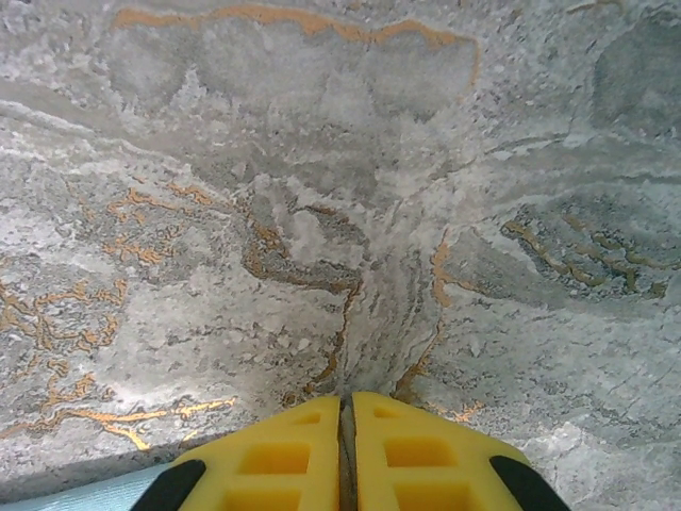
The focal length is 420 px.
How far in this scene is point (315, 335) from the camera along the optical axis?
0.09 metres

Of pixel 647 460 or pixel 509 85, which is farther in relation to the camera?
pixel 647 460

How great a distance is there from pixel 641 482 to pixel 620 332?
0.04 metres

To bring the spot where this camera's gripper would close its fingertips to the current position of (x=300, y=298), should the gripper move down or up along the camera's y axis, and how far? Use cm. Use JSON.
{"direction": "up", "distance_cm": 2.6}

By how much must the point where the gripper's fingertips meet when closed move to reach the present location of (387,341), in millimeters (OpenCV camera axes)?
(9, -17, -2)

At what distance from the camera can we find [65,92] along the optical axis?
0.254ft

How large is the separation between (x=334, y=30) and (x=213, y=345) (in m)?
0.07

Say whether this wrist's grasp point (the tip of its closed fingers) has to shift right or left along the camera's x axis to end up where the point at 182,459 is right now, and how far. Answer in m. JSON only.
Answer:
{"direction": "left", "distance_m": 0.026}

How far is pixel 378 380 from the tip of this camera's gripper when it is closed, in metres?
0.01

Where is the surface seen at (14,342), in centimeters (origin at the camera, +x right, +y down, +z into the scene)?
(-7.0, 1.8, 8.7)

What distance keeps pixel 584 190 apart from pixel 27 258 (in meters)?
0.12

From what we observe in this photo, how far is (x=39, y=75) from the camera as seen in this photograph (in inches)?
3.01

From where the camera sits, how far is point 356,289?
0.290 feet

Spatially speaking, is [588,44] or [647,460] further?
[647,460]

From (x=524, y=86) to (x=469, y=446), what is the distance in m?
0.07

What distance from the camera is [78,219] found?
8.3cm

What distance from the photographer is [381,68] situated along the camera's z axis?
79 millimetres

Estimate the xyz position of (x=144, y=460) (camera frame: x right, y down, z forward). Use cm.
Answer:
(-4.6, 4.7, 9.5)

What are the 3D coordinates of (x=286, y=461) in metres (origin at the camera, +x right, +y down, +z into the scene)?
(-0.010, 0.036, 0.073)

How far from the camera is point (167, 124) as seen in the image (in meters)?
0.08

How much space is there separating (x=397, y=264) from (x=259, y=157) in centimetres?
3.6

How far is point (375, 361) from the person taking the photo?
0.303 ft

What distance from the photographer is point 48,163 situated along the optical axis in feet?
0.26

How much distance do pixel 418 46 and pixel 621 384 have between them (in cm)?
8.9
